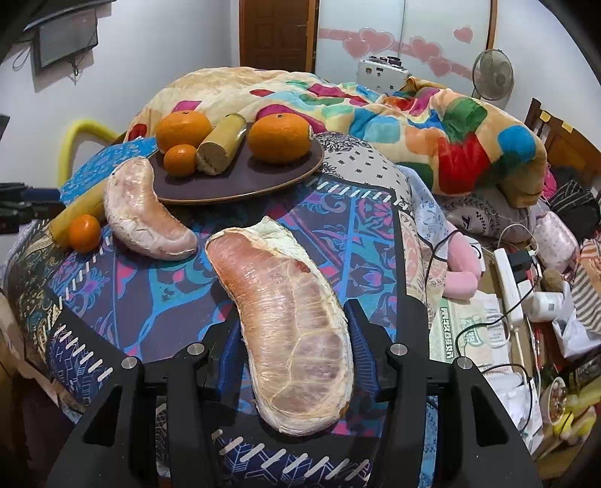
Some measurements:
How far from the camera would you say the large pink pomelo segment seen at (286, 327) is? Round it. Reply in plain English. From the viewpoint of this photo, the large pink pomelo segment seen at (286, 327) is 4 inches away.
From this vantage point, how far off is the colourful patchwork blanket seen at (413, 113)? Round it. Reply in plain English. The z-distance from the camera to the colourful patchwork blanket seen at (413, 113) is 24 inches.
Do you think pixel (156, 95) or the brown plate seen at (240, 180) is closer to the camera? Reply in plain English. Looking at pixel (156, 95) and the brown plate seen at (240, 180), what sits nearer the lens is the brown plate seen at (240, 180).
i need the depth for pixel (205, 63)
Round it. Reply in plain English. The range from the camera to pixel (205, 63) is 63 inches.
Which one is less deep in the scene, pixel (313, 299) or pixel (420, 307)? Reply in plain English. Weighing pixel (313, 299) against pixel (420, 307) for camera distance, the nearer is pixel (313, 299).
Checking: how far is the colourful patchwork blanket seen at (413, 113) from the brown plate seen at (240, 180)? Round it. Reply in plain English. The distance of the colourful patchwork blanket seen at (413, 113) from the brown plate seen at (240, 180) is about 28 inches.
